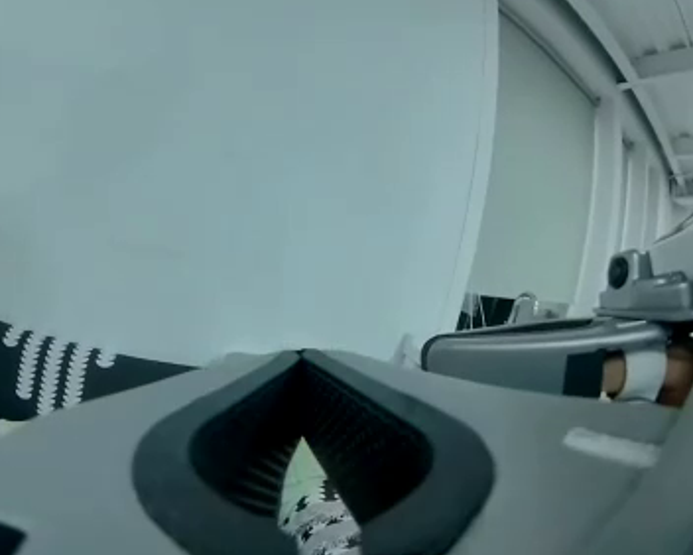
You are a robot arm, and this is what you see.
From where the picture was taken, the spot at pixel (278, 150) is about 74.2 cm away.
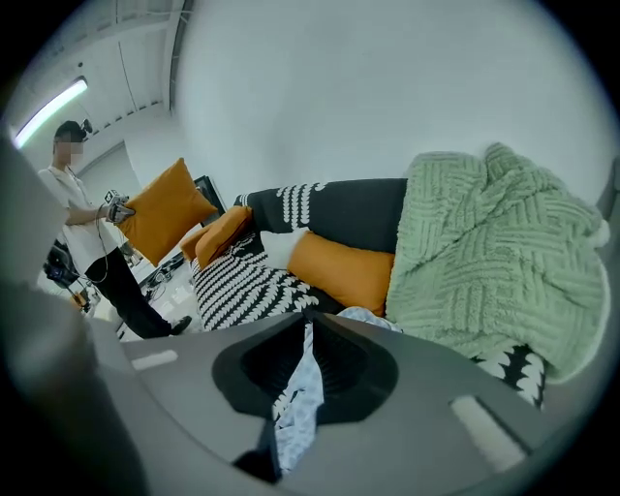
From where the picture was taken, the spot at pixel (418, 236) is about 25.7 cm away.
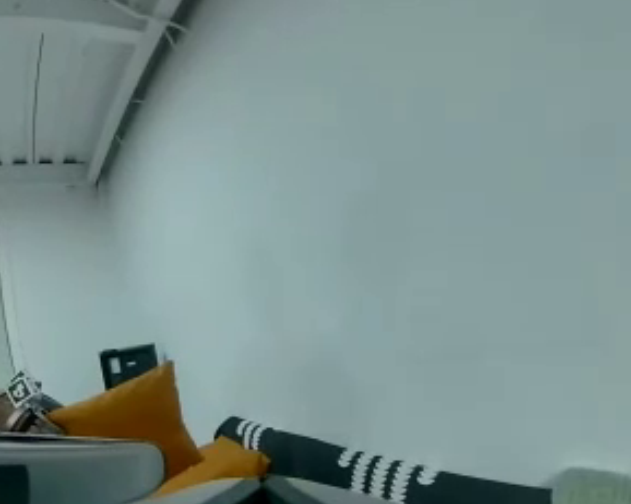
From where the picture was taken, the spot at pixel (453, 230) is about 74.0 cm away.
